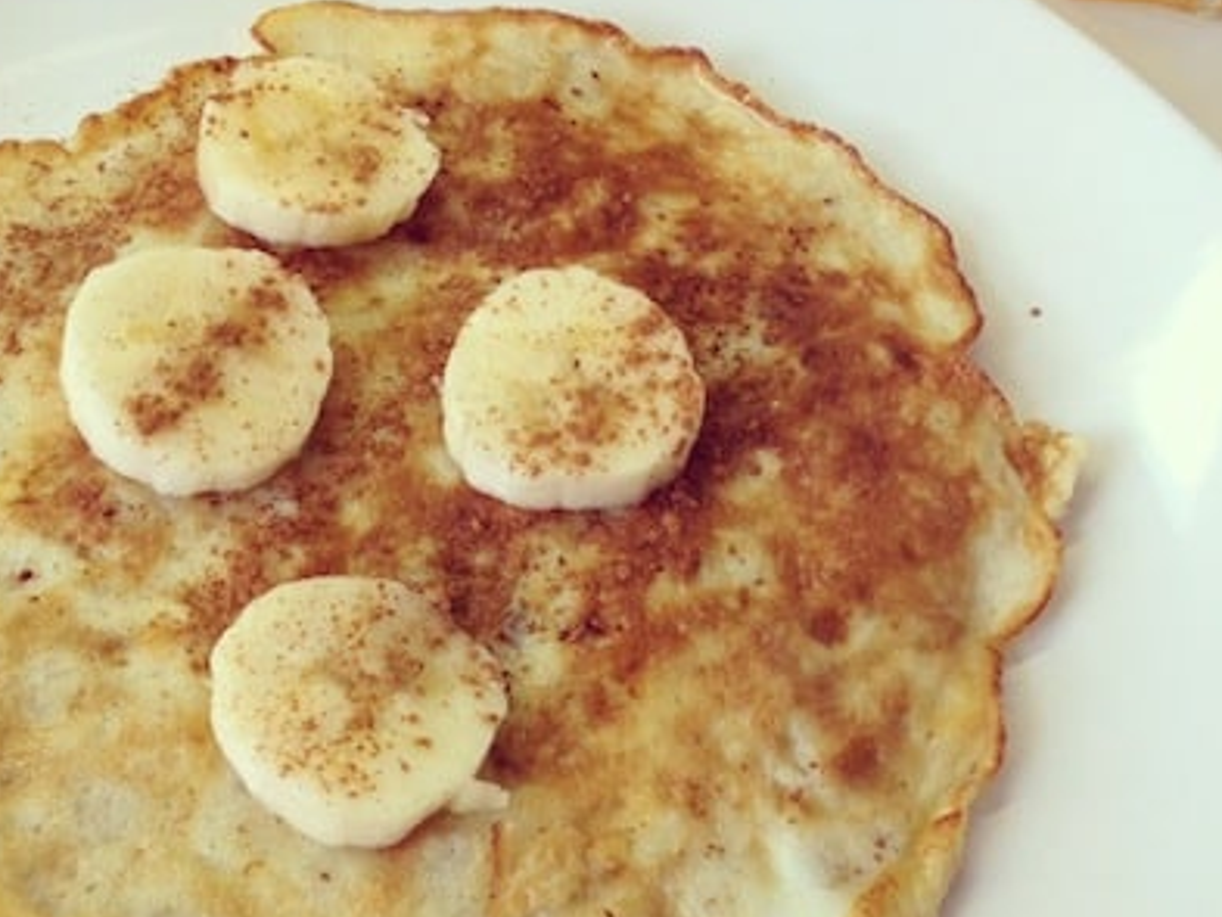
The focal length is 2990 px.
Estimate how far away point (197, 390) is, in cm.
32.5
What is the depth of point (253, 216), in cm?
34.8
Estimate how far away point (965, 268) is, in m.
0.374
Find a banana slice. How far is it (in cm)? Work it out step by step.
Pixel: (356, 710)
Edges: (216, 648), (505, 794)
Span in the image = sqrt((505 - 216)^2 + (794 - 648)^2) = 324 px
Actual span: about 3.3 cm
Depth = focal length * actual span / span in the image = 2990 * 3.3 / 324 = 30.5 cm
